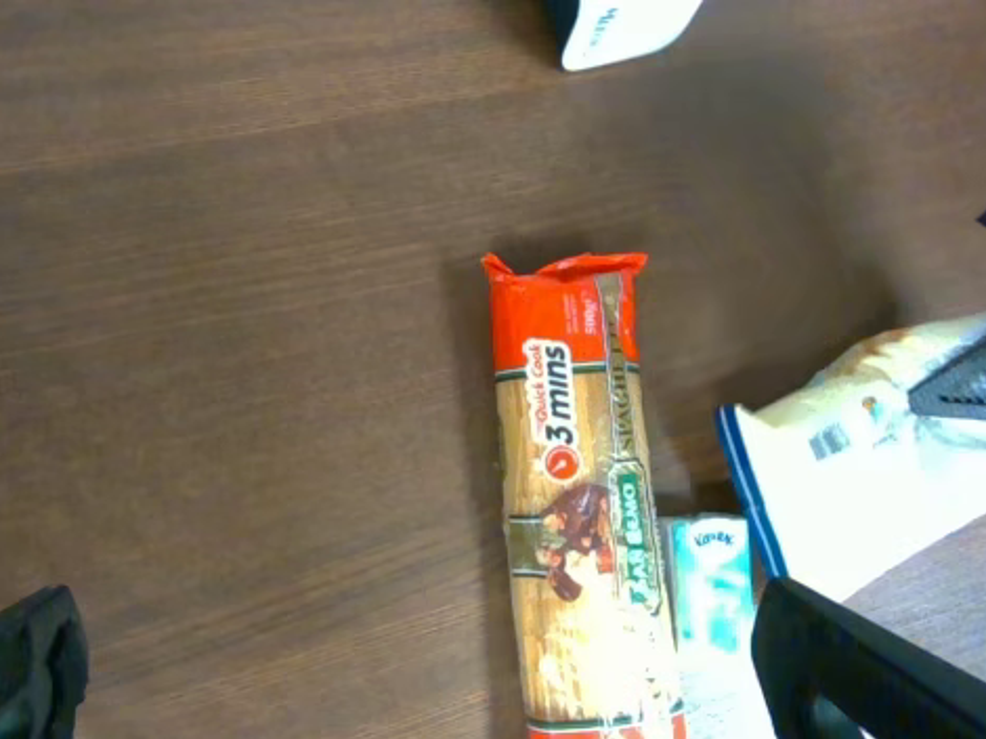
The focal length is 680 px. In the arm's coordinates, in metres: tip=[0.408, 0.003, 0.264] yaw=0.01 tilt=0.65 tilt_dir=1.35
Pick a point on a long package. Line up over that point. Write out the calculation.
Long package: pixel (582, 532)
Going straight down, the gripper lands at: (332, 532)
Error right in the image: about 0.126 m
Error up in the image: about 0.002 m
Image right, in the arm's axes = (cos(yaw), sin(yaw)) = (cos(0.01), sin(0.01)) = (1.000, 0.010)
Image up, in the arm's axes = (-sin(yaw), cos(yaw)) = (-0.010, 1.000)
Move = error right * image right + error up * image up = 0.126 * (1.000, 0.010) + 0.002 * (-0.010, 1.000) = (0.126, 0.003) m
Goal = tip + move = (0.408, 0.003) + (0.126, 0.003) = (0.534, 0.006) m
Distance to move = sqrt(0.126^2 + 0.003^2) = 0.126 m
Lined up already (within 0.02 m)? 0.126 >= 0.02, so no
